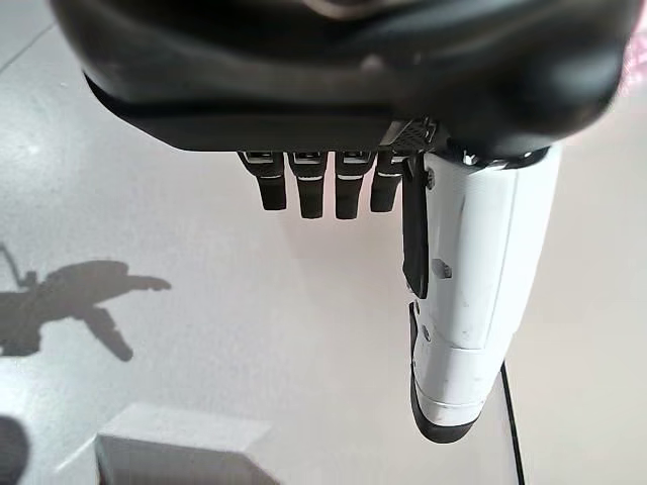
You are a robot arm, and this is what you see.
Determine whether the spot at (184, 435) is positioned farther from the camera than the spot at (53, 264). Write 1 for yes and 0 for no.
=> 1
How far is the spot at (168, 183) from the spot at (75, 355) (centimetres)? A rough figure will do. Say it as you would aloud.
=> thirty-five centimetres
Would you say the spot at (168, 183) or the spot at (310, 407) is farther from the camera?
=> the spot at (310, 407)
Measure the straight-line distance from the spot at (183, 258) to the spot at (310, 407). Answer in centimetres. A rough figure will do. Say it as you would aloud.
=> forty-eight centimetres
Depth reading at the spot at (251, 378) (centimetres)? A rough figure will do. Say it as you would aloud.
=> seventy-three centimetres
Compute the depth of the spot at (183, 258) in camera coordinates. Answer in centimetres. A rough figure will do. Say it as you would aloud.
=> sixty-seven centimetres
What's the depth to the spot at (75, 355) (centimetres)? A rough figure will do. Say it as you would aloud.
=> fifty-three centimetres
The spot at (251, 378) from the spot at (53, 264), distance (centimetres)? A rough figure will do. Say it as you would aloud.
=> forty-three centimetres
